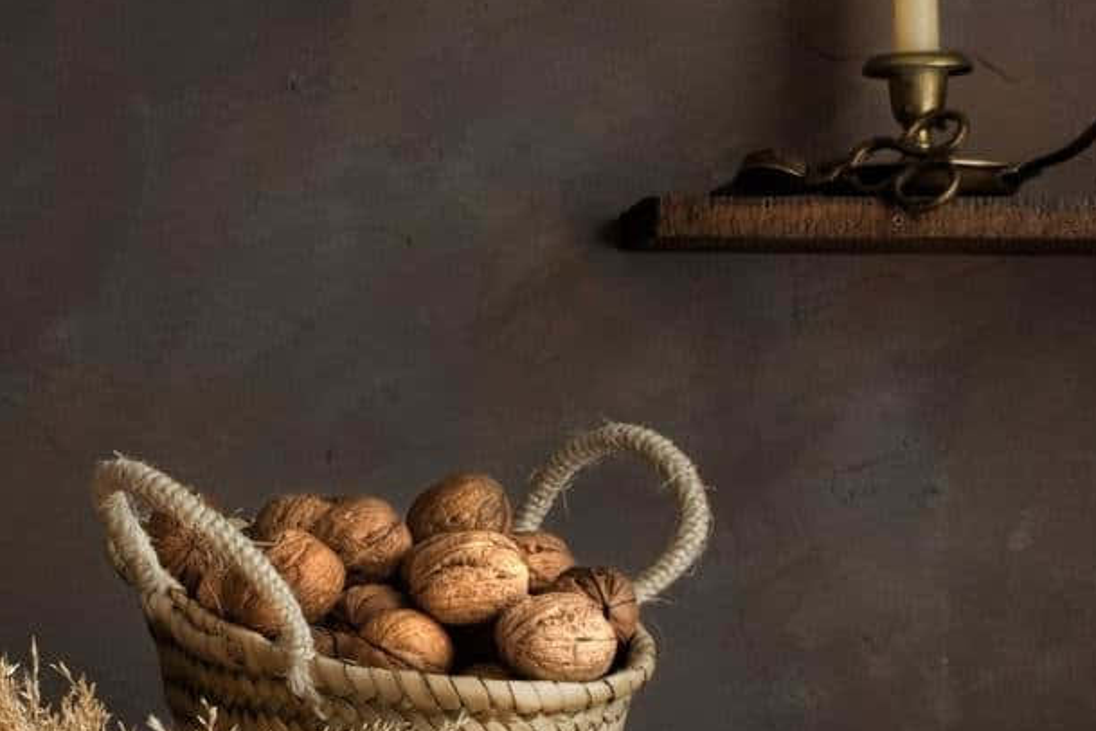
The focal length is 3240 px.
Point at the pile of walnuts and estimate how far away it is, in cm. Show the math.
Pixel: (420, 582)
Edge pixels: (155, 541), (639, 616)
Size in pixels = √((639 - 155)² + (616 - 541)²) = 490 px
Real size ≈ 17.4 cm
Distance = focal length × real size / size in pixels = 3240 × 17.4 / 490 = 115.1 cm
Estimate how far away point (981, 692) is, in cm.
151.8
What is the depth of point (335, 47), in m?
1.50
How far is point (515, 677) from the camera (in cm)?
113.0
